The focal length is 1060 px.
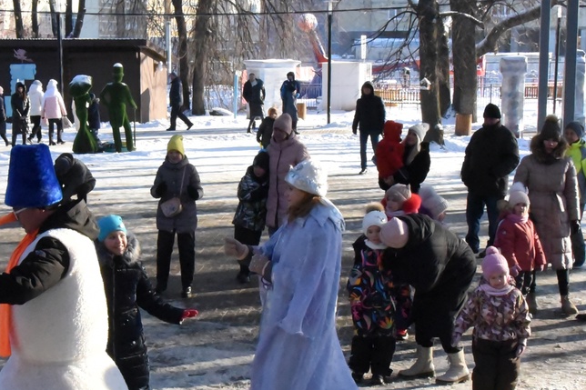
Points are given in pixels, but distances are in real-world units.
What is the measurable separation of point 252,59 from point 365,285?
3483 cm

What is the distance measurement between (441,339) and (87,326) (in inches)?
139

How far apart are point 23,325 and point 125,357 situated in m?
1.37

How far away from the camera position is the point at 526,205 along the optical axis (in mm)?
8272

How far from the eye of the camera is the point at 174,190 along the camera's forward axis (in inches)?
372

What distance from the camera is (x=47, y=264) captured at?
158 inches

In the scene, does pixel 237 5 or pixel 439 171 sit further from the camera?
pixel 237 5

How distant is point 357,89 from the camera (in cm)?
4065

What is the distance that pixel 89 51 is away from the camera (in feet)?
102

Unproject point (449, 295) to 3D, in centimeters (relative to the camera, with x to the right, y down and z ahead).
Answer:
(104, 67, 711)

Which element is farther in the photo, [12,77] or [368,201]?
[12,77]

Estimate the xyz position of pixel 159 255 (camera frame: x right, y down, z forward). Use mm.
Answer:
(-1239, 566, 9766)

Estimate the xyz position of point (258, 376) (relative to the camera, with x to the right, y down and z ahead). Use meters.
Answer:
(-0.17, 0.92, 5.31)

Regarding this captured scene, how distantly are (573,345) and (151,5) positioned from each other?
124 ft

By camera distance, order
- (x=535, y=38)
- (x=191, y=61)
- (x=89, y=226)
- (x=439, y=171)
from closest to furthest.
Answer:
(x=89, y=226) < (x=439, y=171) < (x=191, y=61) < (x=535, y=38)

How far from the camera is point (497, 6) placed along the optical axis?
40294 mm

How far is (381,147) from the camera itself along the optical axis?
1254 centimetres

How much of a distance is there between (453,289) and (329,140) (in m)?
20.1

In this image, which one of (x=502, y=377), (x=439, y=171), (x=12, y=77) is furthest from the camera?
(x=12, y=77)

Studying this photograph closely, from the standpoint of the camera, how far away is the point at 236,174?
63.1 ft

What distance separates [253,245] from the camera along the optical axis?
9.98 m

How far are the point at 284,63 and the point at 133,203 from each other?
22.8 metres
